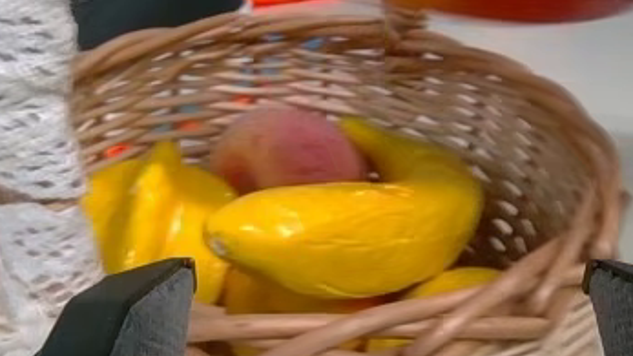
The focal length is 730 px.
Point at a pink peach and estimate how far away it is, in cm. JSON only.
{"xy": [285, 143], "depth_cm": 27.4}
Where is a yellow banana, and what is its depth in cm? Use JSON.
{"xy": [343, 236], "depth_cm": 19.8}
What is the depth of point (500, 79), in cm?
26.3
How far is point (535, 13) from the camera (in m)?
0.16
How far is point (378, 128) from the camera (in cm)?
29.3
